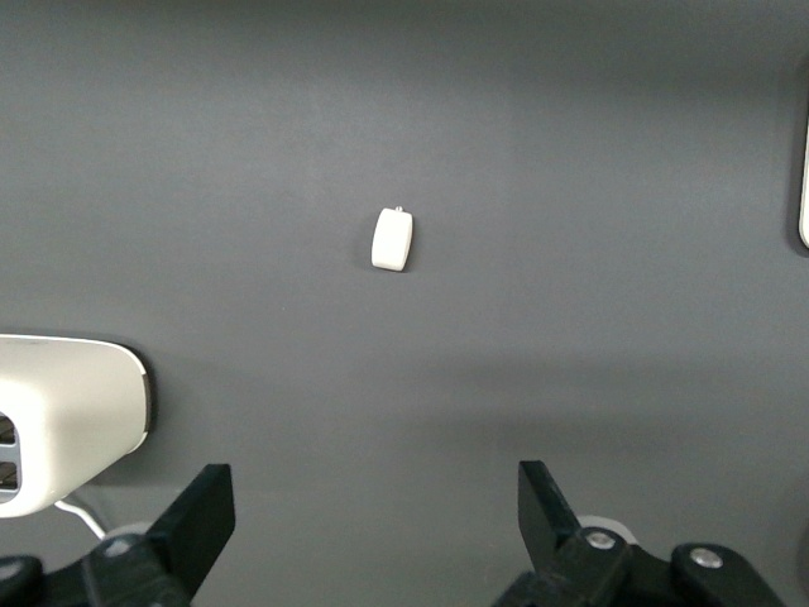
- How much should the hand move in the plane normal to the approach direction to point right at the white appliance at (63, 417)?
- 0.295 m to the left, 0.057 m down
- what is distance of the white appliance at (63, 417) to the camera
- 0.429 m
